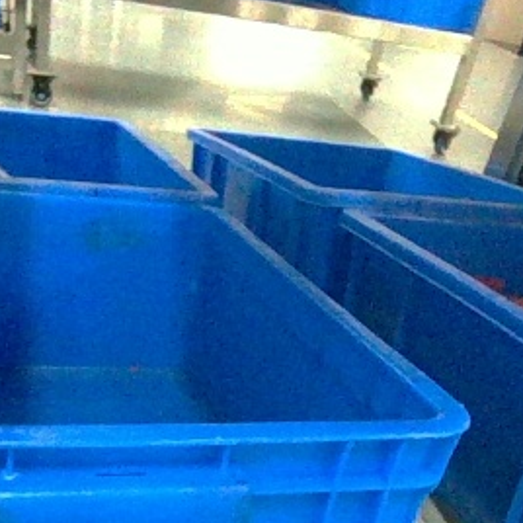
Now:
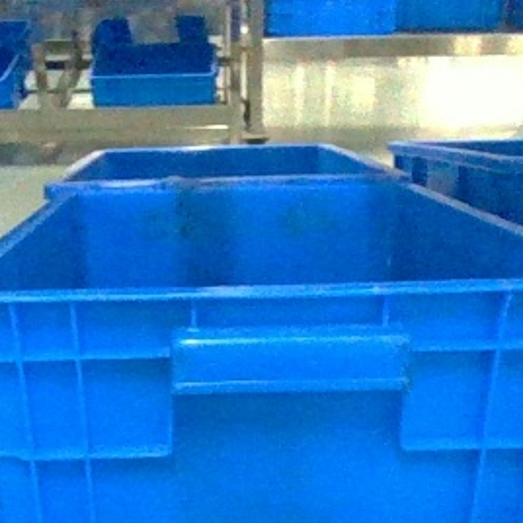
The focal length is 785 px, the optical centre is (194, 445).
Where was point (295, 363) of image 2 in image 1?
[126, 518]
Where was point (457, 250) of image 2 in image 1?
[271, 307]
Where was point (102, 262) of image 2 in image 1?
out of view
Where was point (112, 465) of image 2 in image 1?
out of view
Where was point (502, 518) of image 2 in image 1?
out of view
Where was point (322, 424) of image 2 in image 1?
out of view
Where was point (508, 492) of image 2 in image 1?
out of view
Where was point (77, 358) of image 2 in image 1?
out of view
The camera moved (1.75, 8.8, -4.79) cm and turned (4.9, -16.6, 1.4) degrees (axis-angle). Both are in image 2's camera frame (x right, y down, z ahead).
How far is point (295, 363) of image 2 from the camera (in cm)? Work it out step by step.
Same point in image 1: (126, 518)
Lens distortion: small
Without the rotation = (126, 518) rotated by (-4.9, 16.6, -1.4) degrees = (359, 588)
Parallax in y = 588 - 363 = 225 px
Pixels from centre = 588 - 445 = 143 px
Depth = (focal length · move down - pixels from centre · move ahead) / parallax = (785 · 8.8 - 143 · (-4.79)) / 225 = (6908 - (-684.97)) / 225 = 7592.97 / 225 = 33.7 cm
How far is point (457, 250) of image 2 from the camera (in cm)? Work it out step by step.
Same point in image 1: (271, 307)
Lens distortion: small
Without the rotation = (271, 307) rotated by (-4.9, 16.6, -1.4) degrees = (509, 363)
Parallax in y = 363 - 250 = 113 px
Pixels from centre = 363 - 445 = -82 px
Depth = (focal length · move down - pixels from centre · move ahead) / parallax = (785 · 8.8 - (-82) · (-4.79)) / 113 = (6908 - 392.78) / 113 = 6515.22 / 113 = 57.7 cm
